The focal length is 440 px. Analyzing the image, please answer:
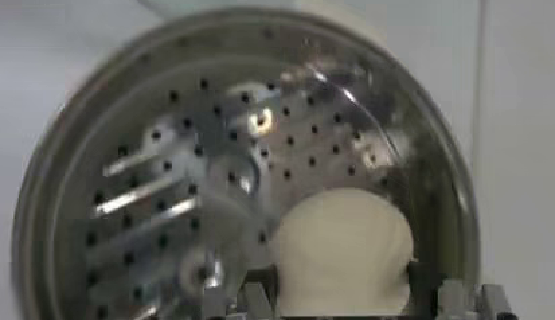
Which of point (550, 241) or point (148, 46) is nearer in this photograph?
point (148, 46)

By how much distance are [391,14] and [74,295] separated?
1.651 ft

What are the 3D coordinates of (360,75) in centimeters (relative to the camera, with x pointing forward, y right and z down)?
(34.3, 6.6, -6.5)

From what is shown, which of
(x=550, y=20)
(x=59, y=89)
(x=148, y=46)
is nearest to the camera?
(x=148, y=46)

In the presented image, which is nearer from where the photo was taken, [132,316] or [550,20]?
[132,316]

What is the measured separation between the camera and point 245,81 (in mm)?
361

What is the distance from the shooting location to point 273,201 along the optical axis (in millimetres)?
352

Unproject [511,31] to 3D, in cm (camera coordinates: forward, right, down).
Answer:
(60.1, 33.3, -18.3)

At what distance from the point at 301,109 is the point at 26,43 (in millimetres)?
297

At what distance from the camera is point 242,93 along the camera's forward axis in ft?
1.18

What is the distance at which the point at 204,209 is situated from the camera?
33.6cm

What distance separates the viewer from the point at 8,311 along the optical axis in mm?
419

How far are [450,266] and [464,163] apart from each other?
0.08 meters

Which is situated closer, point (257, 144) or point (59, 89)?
point (257, 144)

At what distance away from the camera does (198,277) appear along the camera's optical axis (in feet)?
1.07

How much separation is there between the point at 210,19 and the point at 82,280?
0.620 feet

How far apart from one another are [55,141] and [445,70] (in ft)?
1.68

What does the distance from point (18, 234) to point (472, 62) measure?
0.59 metres

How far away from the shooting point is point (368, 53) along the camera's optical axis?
316 mm

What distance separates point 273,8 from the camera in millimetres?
297

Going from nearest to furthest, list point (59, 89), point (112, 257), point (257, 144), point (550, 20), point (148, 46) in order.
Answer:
point (148, 46)
point (112, 257)
point (257, 144)
point (59, 89)
point (550, 20)

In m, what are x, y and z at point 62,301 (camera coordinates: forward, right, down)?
(0.290, -0.134, 0.089)

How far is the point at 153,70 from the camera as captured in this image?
1.064ft
